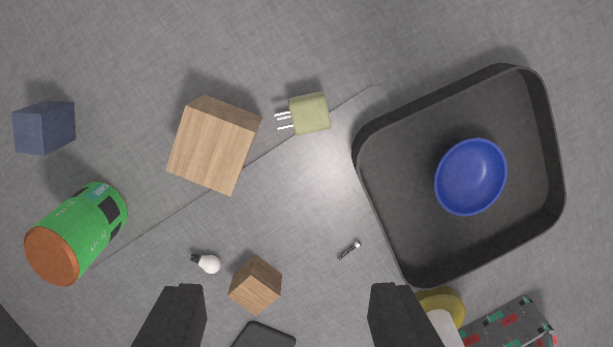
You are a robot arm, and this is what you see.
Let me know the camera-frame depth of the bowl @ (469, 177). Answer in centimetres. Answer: about 37.3 centimetres
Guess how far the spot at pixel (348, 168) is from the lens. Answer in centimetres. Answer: about 37.6 centimetres
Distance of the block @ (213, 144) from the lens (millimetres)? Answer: about 301 millimetres
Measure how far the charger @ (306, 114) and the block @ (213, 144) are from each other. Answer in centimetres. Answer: about 8.5 centimetres
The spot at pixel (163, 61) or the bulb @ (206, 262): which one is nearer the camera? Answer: the spot at pixel (163, 61)
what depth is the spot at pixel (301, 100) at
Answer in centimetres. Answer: about 32.1 centimetres
